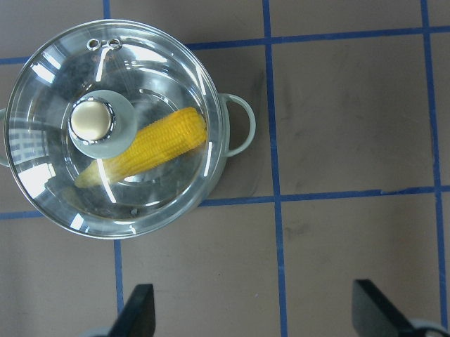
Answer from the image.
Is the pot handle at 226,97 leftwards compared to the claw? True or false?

True

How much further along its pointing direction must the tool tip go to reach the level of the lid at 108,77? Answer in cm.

Roughly 27.3 cm

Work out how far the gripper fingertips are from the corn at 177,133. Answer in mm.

Roughly 265 mm

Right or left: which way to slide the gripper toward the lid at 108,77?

Left

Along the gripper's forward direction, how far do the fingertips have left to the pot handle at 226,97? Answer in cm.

Roughly 22.0 cm

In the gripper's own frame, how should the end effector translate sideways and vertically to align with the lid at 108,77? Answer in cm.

Left 16.4 cm, up 15.1 cm

